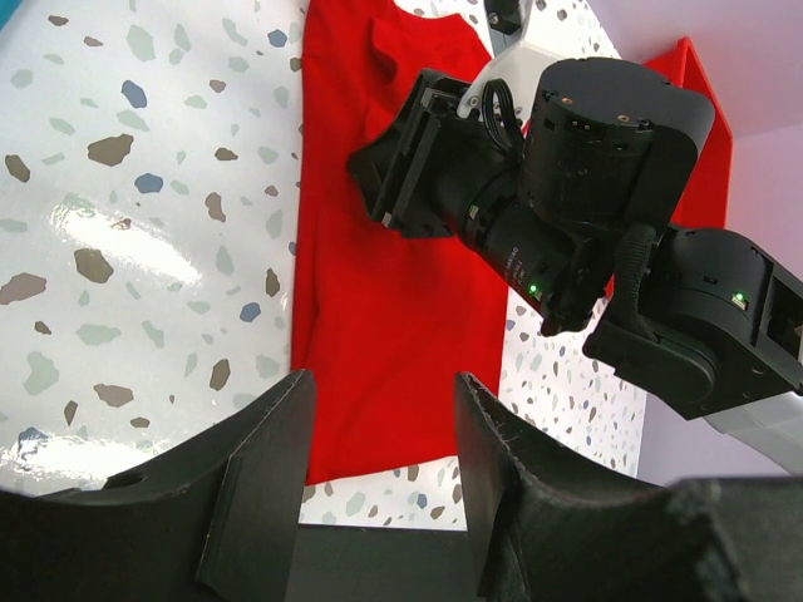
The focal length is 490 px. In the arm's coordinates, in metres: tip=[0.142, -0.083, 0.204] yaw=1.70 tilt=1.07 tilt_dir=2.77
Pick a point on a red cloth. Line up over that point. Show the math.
Red cloth: at (394, 314)
Where the gripper would land: (170, 352)
Gap right in the picture ≈ 0.175 m
Gap up in the picture ≈ 0.027 m
Picture right, in the arm's axes = (cos(yaw), sin(yaw)) = (cos(1.70), sin(1.70)) = (-0.129, 0.992)
Picture up, in the arm's axes = (-sin(yaw), cos(yaw)) = (-0.992, -0.129)
Move = gap right · picture right + gap up · picture up = 0.175 · (-0.129, 0.992) + 0.027 · (-0.992, -0.129) = (-0.049, 0.170) m
Goal = tip + move = (0.142, -0.083) + (-0.049, 0.170) = (0.093, 0.087) m
Length of the move = √((-0.049)² + 0.170²) = 0.177 m
Lined up before moving (within 0.02 m)? 0.177 ≥ 0.02, so no
